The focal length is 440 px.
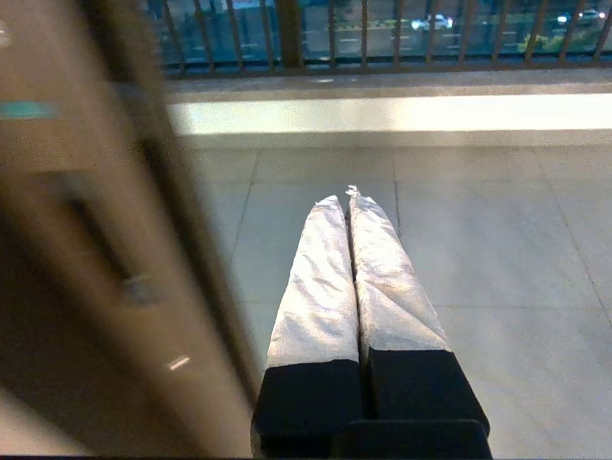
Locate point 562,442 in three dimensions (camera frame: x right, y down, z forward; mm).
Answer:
(613, 506, 1023)

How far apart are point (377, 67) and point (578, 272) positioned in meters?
0.97

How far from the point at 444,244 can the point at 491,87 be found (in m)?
0.60

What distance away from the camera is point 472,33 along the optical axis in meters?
1.55

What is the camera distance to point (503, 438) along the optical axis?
1.04 m

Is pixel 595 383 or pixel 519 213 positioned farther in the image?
pixel 519 213

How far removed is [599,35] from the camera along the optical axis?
1.53m

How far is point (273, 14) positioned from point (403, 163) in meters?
0.72

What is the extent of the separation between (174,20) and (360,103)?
29.31 inches

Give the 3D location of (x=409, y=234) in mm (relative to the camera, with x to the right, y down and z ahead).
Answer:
(346, 12, 1458)

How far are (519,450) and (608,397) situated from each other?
28.9 cm

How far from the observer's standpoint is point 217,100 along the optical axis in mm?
1627

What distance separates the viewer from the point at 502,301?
4.194ft

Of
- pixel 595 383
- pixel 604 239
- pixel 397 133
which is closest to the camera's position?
pixel 595 383

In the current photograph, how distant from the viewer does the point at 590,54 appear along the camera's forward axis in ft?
5.17

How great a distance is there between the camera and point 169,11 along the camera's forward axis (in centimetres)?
155.8

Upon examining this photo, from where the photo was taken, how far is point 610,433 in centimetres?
102.4

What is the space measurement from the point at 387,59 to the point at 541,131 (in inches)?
25.79

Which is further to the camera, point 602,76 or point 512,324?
point 602,76

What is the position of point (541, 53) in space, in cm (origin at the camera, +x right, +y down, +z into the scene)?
(86.1, -64.5, 158.1)

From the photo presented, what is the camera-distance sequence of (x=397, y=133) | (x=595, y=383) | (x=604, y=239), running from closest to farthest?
(x=595, y=383) → (x=604, y=239) → (x=397, y=133)

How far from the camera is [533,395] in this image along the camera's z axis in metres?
1.10
